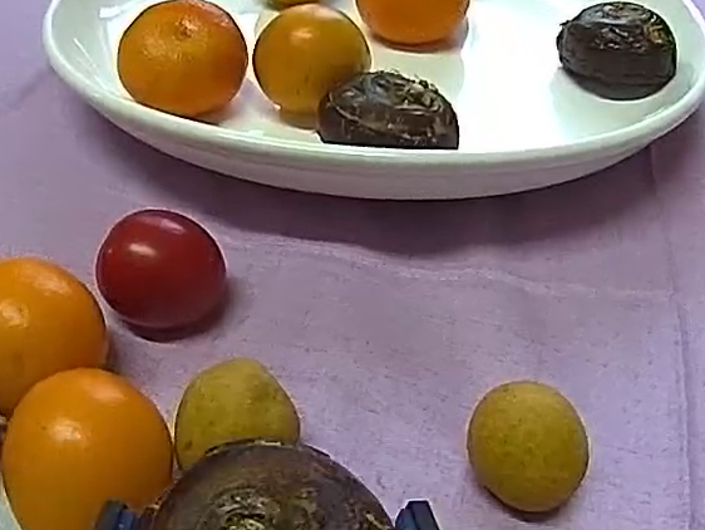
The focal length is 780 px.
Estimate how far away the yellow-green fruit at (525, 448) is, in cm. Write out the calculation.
Physical span ≈ 2.5 cm
Endpoints: (491, 494), (564, 397)
Span in the image = √((564 − 491)² + (494 − 397)²) = 121 px
Depth = focal length × physical span ÷ span in the image = 780 × 2.5 ÷ 121 = 16.1 cm
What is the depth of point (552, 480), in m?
0.147
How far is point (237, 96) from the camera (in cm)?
26.2
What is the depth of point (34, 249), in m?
0.228
